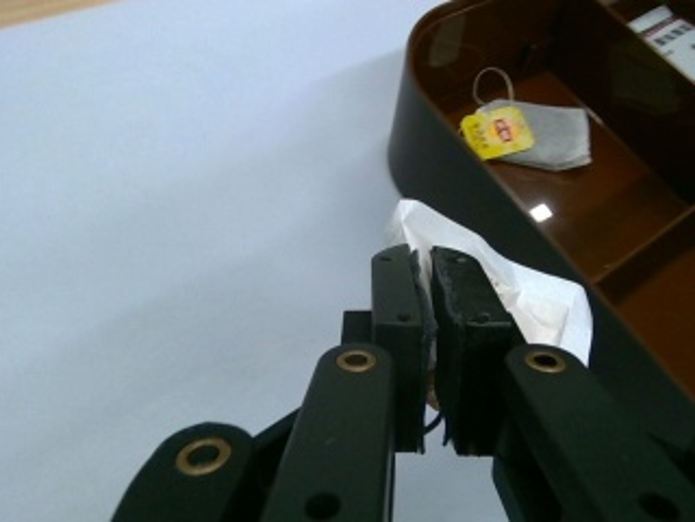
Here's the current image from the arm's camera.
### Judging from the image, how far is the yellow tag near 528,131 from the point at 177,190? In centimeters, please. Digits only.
17.4

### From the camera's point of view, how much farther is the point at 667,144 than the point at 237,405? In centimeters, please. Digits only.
4.2

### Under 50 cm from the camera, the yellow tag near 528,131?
Yes.

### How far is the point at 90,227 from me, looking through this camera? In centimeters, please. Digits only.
21.1

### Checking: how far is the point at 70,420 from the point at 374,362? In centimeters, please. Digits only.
15.6

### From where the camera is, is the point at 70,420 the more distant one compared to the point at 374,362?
Yes.

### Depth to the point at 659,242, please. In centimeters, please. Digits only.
21.9

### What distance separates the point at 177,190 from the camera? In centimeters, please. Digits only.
22.2

